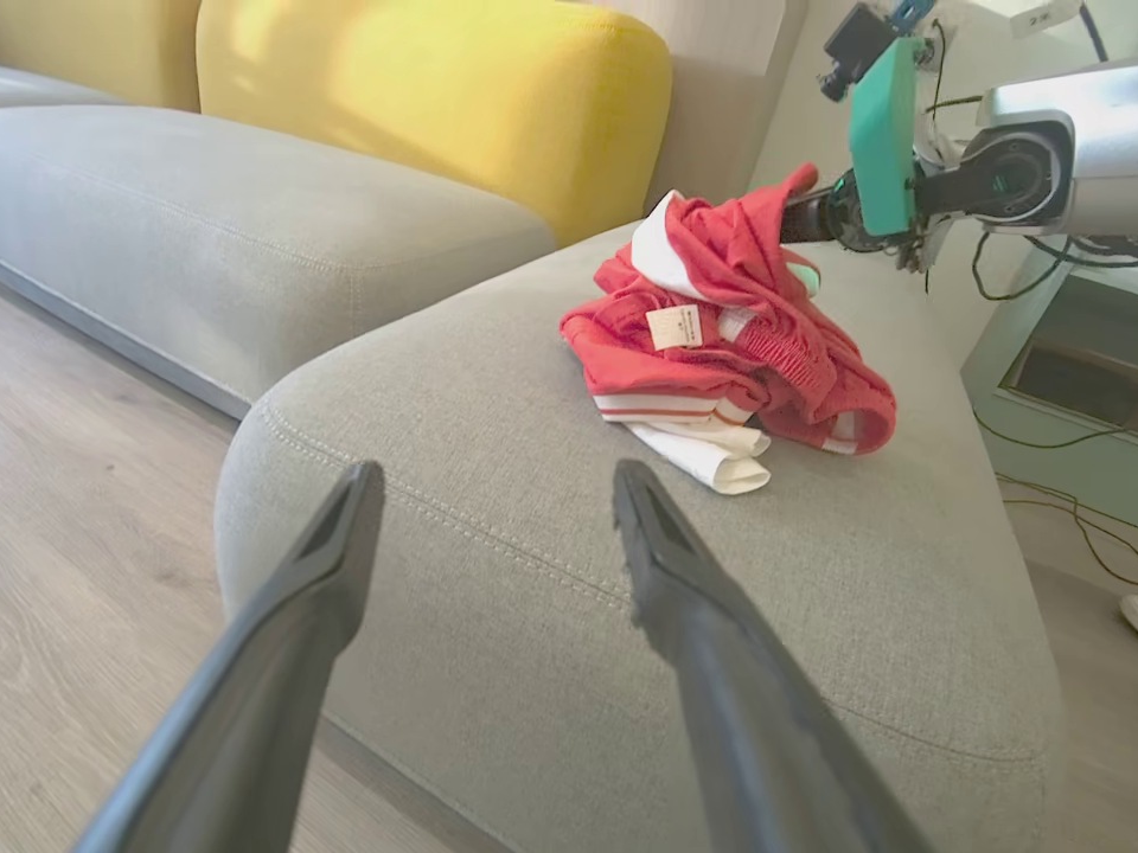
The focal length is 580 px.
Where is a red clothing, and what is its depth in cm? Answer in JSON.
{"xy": [772, 369], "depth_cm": 34.2}
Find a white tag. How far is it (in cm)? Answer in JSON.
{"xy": [672, 321], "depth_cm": 33.9}
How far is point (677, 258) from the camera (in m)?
0.35
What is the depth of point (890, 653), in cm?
27.2
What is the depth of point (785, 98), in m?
1.25
